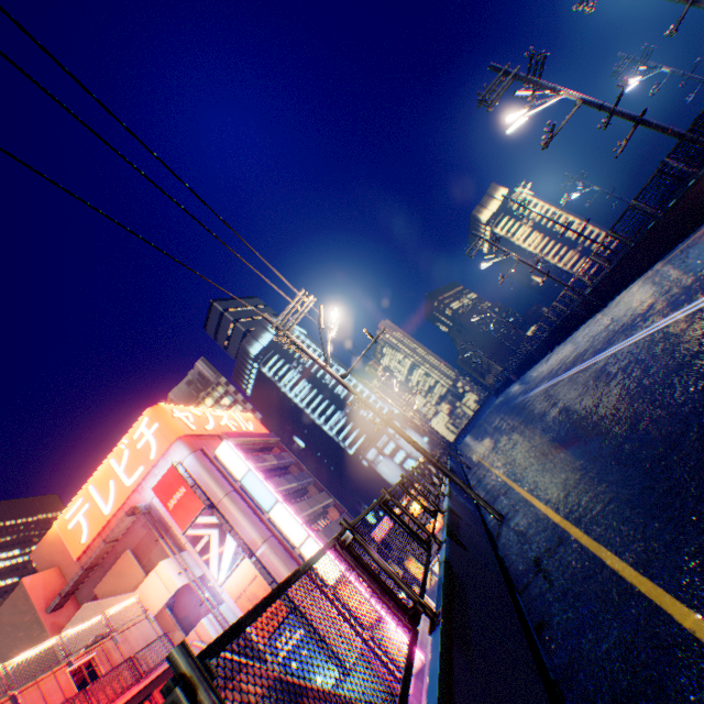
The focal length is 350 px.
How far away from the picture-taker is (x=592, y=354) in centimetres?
1466

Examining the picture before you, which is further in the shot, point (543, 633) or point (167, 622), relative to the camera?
point (167, 622)

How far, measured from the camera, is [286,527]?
26.3m

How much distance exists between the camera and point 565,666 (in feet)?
12.2

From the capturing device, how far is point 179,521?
84.6 ft

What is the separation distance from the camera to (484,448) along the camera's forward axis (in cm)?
2531

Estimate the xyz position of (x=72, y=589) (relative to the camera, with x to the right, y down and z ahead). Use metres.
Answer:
(-20.50, 17.36, 25.78)

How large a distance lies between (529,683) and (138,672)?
75.8 ft

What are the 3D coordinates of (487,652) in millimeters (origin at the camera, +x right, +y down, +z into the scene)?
(1330, 2945, 3445)

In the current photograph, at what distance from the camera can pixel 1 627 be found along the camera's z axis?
1023 inches

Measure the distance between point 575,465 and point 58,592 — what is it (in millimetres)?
37143

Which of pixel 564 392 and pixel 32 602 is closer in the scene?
pixel 564 392

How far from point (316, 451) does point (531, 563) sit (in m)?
77.0

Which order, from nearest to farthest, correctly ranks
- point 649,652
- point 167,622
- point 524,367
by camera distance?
point 649,652
point 167,622
point 524,367

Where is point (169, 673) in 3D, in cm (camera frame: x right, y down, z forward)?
(-1010, 1785, 1953)

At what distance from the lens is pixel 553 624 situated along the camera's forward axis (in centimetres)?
438

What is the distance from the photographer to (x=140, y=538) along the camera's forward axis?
2733 cm

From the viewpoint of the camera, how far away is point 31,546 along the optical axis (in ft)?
155

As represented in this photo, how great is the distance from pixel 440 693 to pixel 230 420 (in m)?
37.8

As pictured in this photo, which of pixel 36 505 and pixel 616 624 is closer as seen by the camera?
pixel 616 624

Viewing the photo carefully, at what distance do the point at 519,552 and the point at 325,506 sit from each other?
3179 cm

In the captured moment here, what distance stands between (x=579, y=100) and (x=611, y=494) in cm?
1406

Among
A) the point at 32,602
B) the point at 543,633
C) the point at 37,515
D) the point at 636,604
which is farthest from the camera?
the point at 37,515
